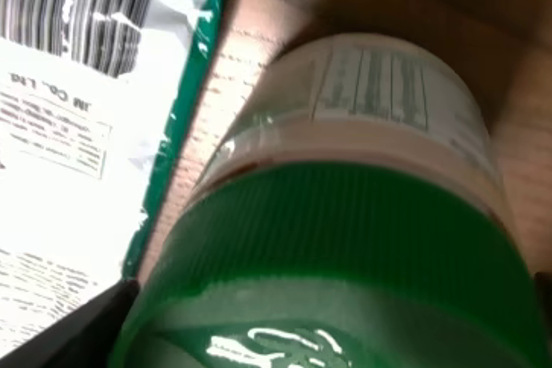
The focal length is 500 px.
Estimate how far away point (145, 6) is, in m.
0.116
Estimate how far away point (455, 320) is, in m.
0.060
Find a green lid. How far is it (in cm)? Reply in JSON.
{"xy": [338, 298], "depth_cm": 6.1}
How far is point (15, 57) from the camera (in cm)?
12.4
